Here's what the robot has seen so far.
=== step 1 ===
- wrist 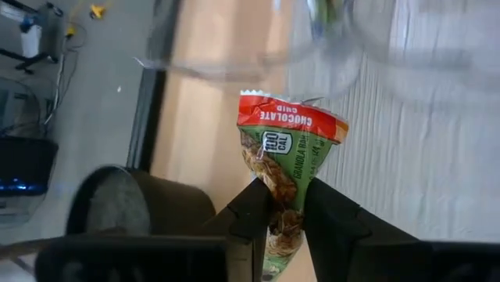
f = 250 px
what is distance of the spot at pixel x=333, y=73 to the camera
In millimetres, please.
223 mm.
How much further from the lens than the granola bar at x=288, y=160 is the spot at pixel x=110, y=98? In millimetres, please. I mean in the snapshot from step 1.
1675 mm.
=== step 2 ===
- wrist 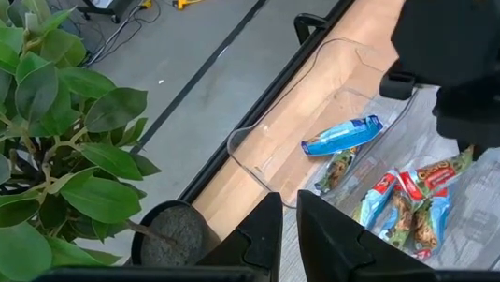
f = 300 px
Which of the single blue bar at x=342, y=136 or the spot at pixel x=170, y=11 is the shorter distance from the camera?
The single blue bar at x=342, y=136.
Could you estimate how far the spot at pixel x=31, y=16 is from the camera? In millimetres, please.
186 mm.
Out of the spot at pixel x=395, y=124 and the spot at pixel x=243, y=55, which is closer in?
The spot at pixel x=395, y=124.
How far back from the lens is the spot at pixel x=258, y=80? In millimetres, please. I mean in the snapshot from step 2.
1845 mm.
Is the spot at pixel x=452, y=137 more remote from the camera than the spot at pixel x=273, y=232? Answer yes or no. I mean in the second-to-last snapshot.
Yes.
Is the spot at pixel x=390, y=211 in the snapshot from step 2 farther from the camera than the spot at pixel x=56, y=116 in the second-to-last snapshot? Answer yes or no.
No.
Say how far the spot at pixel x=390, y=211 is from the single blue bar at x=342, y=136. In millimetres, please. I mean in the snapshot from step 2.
131 mm.
